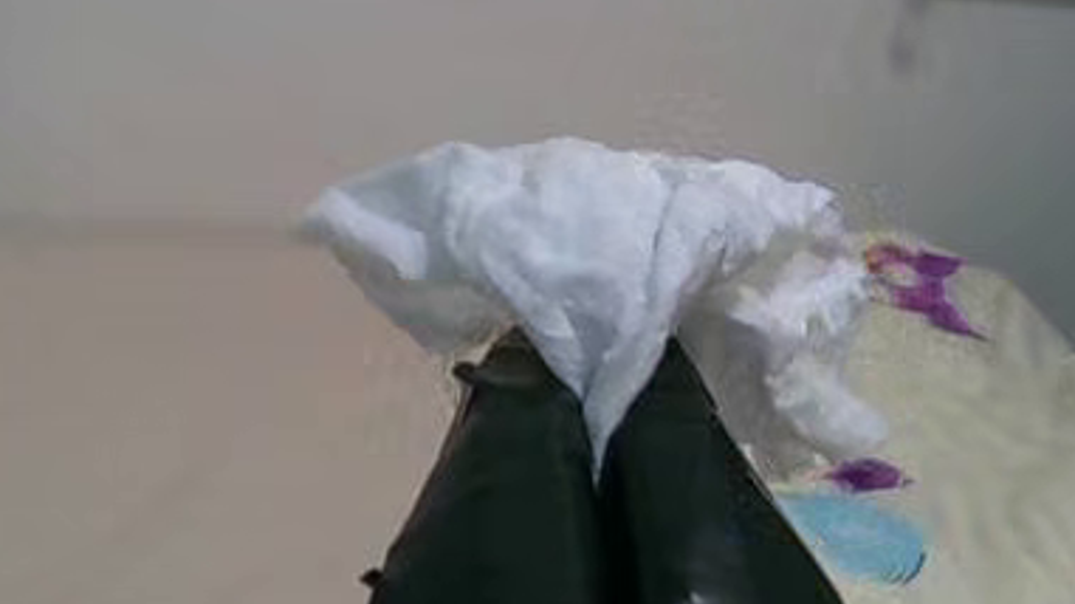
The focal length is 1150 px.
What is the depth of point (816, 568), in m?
0.071
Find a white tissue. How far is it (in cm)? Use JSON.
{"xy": [602, 249], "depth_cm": 9.4}
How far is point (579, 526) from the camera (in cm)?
7.1
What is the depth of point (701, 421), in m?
0.078
